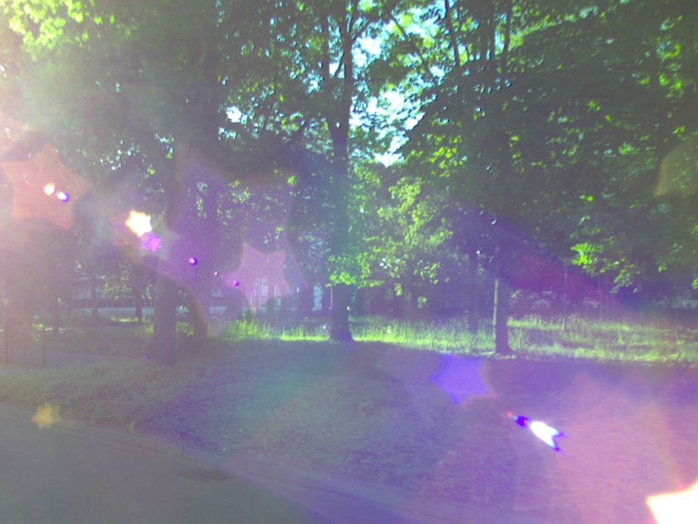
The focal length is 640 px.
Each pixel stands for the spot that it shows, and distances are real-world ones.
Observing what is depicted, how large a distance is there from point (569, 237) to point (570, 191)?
11.0 feet

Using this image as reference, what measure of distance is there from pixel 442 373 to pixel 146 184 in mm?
11329

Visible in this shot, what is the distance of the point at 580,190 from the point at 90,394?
7.74m

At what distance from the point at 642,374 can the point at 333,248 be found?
974 cm

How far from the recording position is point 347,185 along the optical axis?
18.9m

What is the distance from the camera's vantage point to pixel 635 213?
12.2 metres

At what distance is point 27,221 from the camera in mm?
22364

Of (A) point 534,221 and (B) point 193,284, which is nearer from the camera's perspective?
(A) point 534,221

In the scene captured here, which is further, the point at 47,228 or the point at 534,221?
the point at 47,228

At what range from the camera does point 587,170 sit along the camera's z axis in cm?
1091

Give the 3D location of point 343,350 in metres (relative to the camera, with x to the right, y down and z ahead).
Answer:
(-0.19, 2.66, 19.84)

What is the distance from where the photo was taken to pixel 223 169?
8.95 m

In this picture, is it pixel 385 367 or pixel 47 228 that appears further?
pixel 47 228

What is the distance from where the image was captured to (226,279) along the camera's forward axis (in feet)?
66.3

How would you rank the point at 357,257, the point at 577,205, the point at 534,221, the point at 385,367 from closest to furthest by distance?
1. the point at 534,221
2. the point at 577,205
3. the point at 385,367
4. the point at 357,257

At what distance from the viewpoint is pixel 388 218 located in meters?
35.6

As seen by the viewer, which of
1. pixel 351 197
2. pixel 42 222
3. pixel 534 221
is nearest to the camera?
pixel 534 221

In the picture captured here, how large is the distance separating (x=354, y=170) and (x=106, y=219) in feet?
19.7

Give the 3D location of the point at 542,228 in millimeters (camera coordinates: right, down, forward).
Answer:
(2787, -457, 9778)

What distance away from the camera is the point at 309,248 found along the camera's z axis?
17270 millimetres

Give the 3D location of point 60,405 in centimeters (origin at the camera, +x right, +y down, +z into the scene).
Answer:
(-419, 202, 885)

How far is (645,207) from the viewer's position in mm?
11981

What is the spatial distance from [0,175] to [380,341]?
592 inches
